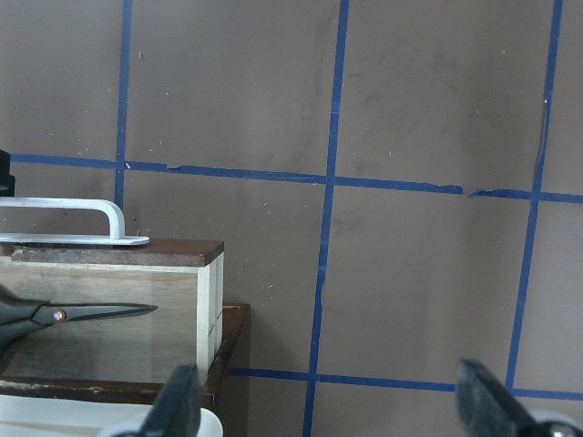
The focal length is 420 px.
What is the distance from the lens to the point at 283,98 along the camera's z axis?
19.01 inches

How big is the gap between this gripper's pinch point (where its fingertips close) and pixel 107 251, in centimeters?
25.0

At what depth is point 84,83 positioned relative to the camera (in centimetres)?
48.3

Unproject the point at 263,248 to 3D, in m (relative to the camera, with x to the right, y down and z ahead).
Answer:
(-0.034, 0.034, 0.500)

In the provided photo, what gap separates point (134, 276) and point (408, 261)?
304 millimetres

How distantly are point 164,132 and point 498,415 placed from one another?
17.81 inches

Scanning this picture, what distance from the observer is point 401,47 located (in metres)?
0.476

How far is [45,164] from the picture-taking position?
49.3 cm

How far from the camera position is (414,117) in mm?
483

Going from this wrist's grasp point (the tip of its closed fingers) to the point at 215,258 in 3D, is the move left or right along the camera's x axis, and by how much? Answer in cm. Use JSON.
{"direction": "left", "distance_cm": 7.6}

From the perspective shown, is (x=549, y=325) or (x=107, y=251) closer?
(x=107, y=251)

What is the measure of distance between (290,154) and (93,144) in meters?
0.228

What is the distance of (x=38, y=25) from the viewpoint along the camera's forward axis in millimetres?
477

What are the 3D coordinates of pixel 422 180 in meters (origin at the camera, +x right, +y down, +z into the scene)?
(0.150, -0.046, 0.491)

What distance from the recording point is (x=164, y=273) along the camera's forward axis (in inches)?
14.94

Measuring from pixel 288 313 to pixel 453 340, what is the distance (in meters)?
0.201

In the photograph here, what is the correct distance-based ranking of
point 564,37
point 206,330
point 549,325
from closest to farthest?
point 206,330, point 564,37, point 549,325

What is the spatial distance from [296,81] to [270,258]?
0.206 metres

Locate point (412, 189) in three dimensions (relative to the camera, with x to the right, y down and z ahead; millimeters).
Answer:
(139, -35, 492)

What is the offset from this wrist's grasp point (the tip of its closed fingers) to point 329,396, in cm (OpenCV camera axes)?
(3.3, 15.8, 35.7)

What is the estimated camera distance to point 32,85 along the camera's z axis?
0.484 metres

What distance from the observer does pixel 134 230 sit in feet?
1.640

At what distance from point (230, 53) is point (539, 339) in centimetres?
49.7

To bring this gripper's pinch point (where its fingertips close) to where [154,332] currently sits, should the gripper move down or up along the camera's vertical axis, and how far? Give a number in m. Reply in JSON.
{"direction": "down", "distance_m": 0.044}

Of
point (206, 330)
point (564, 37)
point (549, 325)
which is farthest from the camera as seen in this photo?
point (549, 325)

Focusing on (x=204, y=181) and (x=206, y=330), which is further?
(x=204, y=181)
